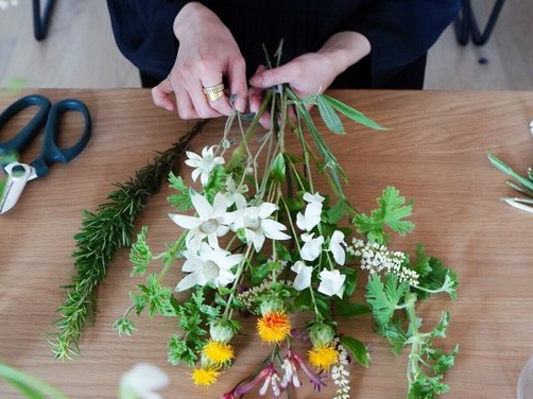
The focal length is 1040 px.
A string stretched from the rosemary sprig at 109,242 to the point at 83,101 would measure 0.24 m.
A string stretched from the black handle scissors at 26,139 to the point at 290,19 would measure 0.47 m.
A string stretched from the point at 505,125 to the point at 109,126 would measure 0.50 m.
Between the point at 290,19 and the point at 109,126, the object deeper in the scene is the point at 290,19.
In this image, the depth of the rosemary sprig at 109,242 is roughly 1.18 m.
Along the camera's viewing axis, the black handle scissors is 1.27 m out.
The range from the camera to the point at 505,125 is 1.33 m.
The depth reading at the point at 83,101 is 1.33 m.
